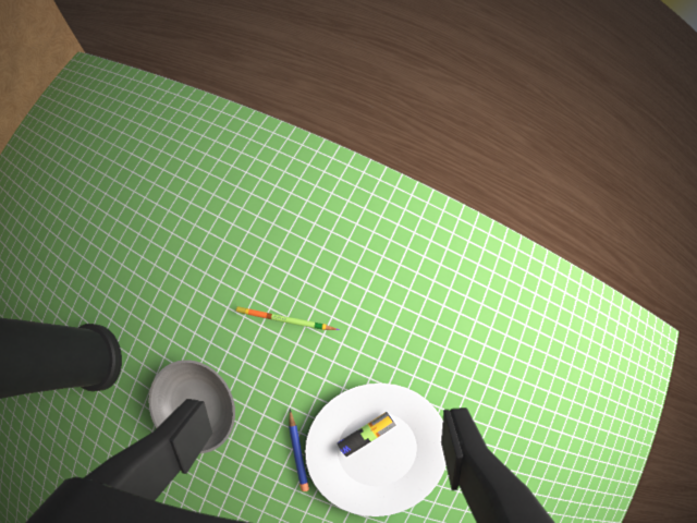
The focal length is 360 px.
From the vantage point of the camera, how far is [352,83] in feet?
4.31

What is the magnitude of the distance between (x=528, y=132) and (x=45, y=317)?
1.64m

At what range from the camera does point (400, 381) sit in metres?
0.42

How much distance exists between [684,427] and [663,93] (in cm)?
206.4

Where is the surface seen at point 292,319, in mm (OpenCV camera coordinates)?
(-67, 69, 424)

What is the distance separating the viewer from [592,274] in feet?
3.86

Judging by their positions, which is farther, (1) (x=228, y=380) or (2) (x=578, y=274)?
(2) (x=578, y=274)

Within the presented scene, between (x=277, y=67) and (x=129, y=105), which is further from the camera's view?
(x=277, y=67)

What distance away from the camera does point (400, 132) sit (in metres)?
1.27

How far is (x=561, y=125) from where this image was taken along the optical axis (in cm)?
134.7

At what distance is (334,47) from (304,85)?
0.26 m

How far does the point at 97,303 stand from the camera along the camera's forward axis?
0.42m

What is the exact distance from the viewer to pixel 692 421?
103.1 cm

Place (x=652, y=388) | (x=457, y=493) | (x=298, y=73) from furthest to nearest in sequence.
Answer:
1. (x=298, y=73)
2. (x=652, y=388)
3. (x=457, y=493)

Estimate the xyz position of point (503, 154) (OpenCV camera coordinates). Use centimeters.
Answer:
(60.1, -42.3, 127.6)

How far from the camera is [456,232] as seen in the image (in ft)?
1.55

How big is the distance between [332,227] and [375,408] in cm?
23.1

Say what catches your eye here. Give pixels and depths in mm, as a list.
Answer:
- plate (381,462): 389 mm
- bowl (196,387): 399 mm
- pen (284,318): 424 mm
- battery (366,434): 377 mm
